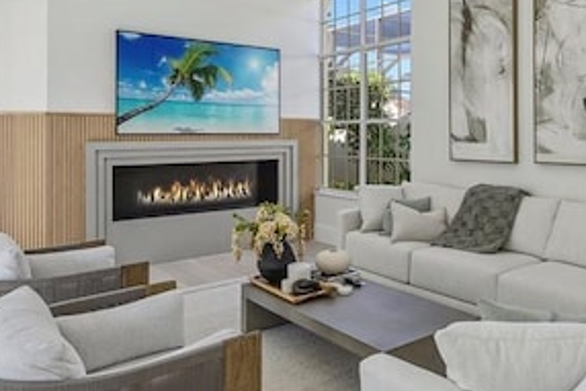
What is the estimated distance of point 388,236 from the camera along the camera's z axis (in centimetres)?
453

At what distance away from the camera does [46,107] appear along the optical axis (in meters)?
5.05

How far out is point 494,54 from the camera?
4.24m

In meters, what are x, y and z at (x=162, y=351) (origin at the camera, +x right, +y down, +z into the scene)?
(-0.49, 0.61, 2.37)

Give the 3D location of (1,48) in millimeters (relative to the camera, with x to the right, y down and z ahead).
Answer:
(-2543, -1352, 5252)

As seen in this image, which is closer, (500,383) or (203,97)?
(500,383)

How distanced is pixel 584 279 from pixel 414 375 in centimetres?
211

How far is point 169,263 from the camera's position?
585cm

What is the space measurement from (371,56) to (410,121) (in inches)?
46.6

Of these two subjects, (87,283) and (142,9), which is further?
(142,9)

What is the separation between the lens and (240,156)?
241 inches

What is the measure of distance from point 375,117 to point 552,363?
4.91 metres

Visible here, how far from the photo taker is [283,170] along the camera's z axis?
21.1 feet

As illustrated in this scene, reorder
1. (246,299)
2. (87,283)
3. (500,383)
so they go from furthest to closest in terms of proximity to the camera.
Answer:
1. (246,299)
2. (87,283)
3. (500,383)

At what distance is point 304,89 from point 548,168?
3.38 m

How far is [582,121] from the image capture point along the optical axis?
3651mm

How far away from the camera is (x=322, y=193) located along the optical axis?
6701 millimetres

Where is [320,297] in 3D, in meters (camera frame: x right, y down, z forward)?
(0.18, 0.57, 3.16)

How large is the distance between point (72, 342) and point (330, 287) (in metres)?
1.47

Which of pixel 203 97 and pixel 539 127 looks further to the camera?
pixel 203 97

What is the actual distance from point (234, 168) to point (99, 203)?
146cm

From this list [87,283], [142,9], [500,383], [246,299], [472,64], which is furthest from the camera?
[142,9]

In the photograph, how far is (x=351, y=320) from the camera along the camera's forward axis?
2.79m
